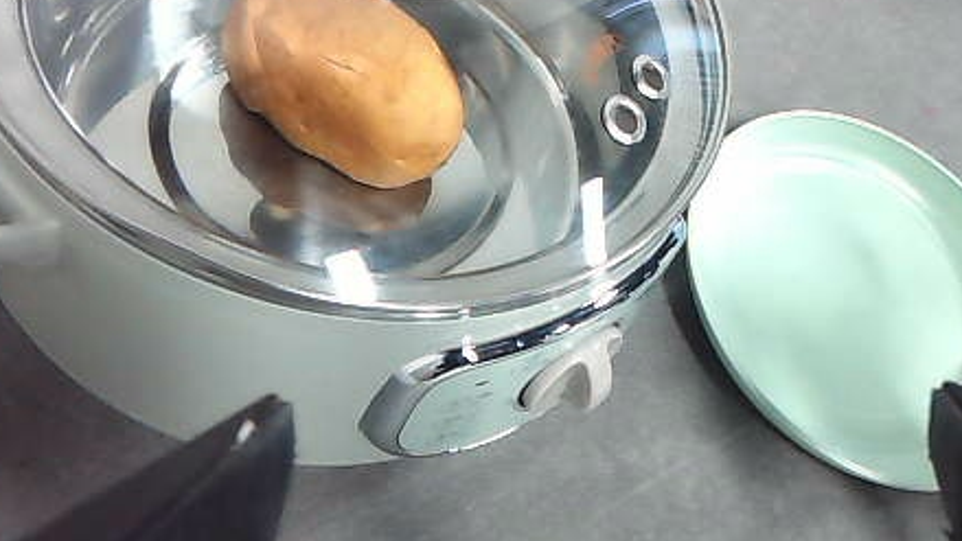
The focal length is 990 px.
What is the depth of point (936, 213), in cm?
56.7
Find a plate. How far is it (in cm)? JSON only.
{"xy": [853, 277], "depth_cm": 51.9}
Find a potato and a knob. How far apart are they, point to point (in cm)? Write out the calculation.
Potato: pixel (351, 79), depth ~ 34.1 cm
Knob: pixel (577, 375), depth ~ 31.7 cm
Offset across the image ~ 12.5 cm
Depth offset = 34.1 - 31.7 = 2.4 cm
Distance = sqrt(offset across the image**2 + depth offset**2) = sqrt(12.5**2 + 2.4**2) = 12.7 cm
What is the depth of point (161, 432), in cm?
35.2
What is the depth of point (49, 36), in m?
0.306
